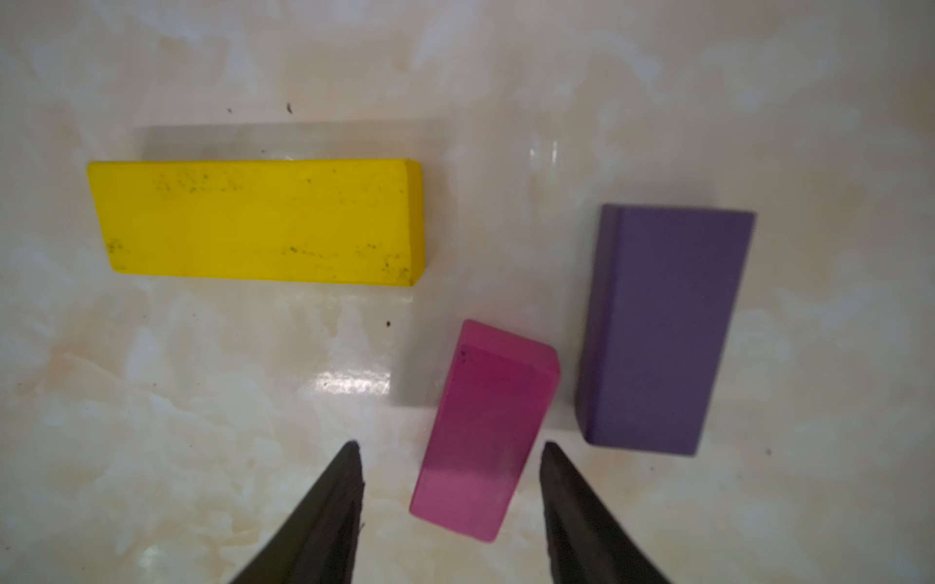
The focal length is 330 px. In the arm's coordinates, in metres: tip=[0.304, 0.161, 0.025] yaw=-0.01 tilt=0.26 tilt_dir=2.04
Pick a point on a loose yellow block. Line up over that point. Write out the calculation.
Loose yellow block: pixel (258, 222)
Spot straight below the gripper: (460, 466)
Error right in the image ≈ -0.056 m
Error up in the image ≈ 0.065 m
Image right, in the arm's axes = (cos(yaw), sin(yaw)) = (cos(-0.01), sin(-0.01)) = (1.000, -0.010)
Image up, in the arm's axes = (-sin(yaw), cos(yaw)) = (0.010, 1.000)
Move = error right * image right + error up * image up = -0.056 * (1.000, -0.010) + 0.065 * (0.010, 1.000) = (-0.055, 0.066) m
New position = tip + move = (0.304, 0.161) + (-0.055, 0.066) = (0.249, 0.227) m
Length of the move = sqrt((-0.055)^2 + 0.066^2) = 0.086 m
Lined up before the move (within 0.02 m)? 0.086 >= 0.02, so no
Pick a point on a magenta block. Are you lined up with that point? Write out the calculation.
Magenta block: pixel (485, 425)
Spot straight below the gripper: (460, 466)
Error right in the image ≈ 0.007 m
Error up in the image ≈ 0.014 m
Image right, in the arm's axes = (cos(yaw), sin(yaw)) = (cos(-0.01), sin(-0.01)) = (1.000, -0.010)
Image up, in the arm's axes = (-sin(yaw), cos(yaw)) = (0.010, 1.000)
Move = error right * image right + error up * image up = 0.007 * (1.000, -0.010) + 0.014 * (0.010, 1.000) = (0.007, 0.014) m
New position = tip + move = (0.304, 0.161) + (0.007, 0.014) = (0.311, 0.175) m
Length of the move = sqrt(0.007^2 + 0.014^2) = 0.016 m
Lined up (within 0.02 m)? 0.016 < 0.02, so yes
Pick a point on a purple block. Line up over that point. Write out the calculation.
Purple block: pixel (657, 323)
Spot straight below the gripper: (460, 466)
Error right in the image ≈ 0.050 m
Error up in the image ≈ 0.043 m
Image right, in the arm's axes = (cos(yaw), sin(yaw)) = (cos(-0.01), sin(-0.01)) = (1.000, -0.010)
Image up, in the arm's axes = (-sin(yaw), cos(yaw)) = (0.010, 1.000)
Move = error right * image right + error up * image up = 0.050 * (1.000, -0.010) + 0.043 * (0.010, 1.000) = (0.050, 0.042) m
New position = tip + move = (0.304, 0.161) + (0.050, 0.042) = (0.354, 0.203) m
Length of the move = sqrt(0.050^2 + 0.042^2) = 0.065 m
Lined up before the move (within 0.02 m)? 0.065 >= 0.02, so no
